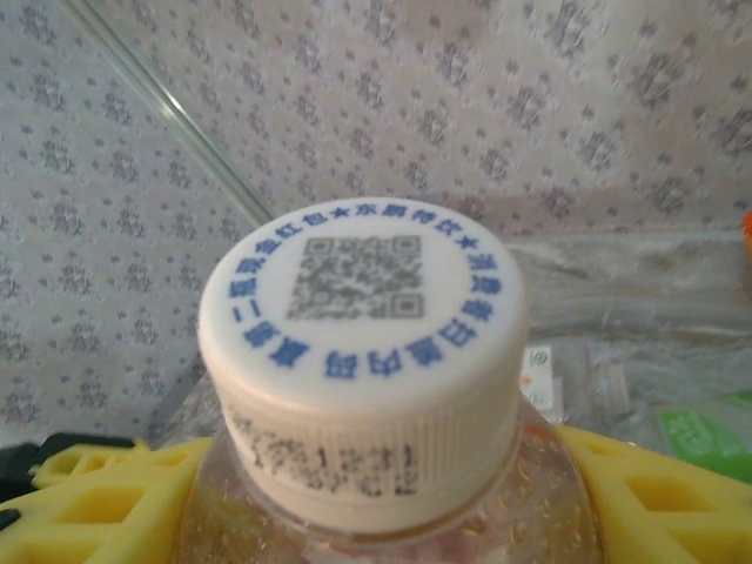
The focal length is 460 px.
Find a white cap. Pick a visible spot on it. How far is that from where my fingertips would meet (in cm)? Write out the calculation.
Where the fingertips would meet: at (382, 456), depth ≈ 9.3 cm
White cap: at (364, 320), depth ≈ 5.9 cm
Ahead = object depth - fingertip depth = 5.9 - 9.3 = -3.4 cm
Right of the fingertips ≈ -0.3 cm
Down from the fingertips ≈ -3.1 cm
Total distance = √(ahead² + right² + down²) = √((-3.4)² + (-0.3)² + (-3.1)²) = 4.6 cm
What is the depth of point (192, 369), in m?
0.802
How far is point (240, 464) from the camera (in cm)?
7.1
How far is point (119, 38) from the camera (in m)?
0.674
